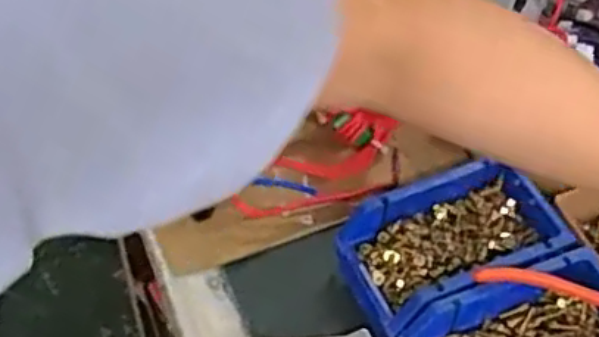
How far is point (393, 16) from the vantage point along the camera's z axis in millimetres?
363

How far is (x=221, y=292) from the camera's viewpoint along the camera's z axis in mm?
665

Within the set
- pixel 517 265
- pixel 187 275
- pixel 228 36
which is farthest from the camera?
pixel 187 275

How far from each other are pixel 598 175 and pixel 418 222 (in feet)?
0.828

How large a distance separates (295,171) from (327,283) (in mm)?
105

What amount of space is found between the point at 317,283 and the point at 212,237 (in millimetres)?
99

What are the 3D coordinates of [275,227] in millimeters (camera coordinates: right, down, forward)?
(-19, 51, 704)

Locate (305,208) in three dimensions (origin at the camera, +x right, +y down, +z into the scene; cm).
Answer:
(0.6, 3.5, 70.8)

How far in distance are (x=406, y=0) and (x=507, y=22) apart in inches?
2.08

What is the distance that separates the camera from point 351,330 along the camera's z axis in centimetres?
62.5

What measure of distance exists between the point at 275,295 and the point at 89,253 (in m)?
0.940

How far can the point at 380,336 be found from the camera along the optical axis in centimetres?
61.4

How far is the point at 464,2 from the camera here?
0.370 metres

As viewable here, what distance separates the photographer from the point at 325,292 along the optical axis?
2.163 ft

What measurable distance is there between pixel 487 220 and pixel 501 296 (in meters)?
0.083

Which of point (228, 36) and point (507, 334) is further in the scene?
point (507, 334)

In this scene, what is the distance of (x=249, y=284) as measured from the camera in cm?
67.2

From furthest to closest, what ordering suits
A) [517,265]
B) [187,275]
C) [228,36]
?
[187,275] → [517,265] → [228,36]

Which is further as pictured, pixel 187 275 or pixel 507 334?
pixel 187 275

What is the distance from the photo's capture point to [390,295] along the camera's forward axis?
62.7 centimetres

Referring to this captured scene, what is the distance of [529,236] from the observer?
64.0 centimetres

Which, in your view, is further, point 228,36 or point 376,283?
point 376,283

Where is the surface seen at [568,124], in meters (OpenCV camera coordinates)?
(0.133, -0.022, 0.395)
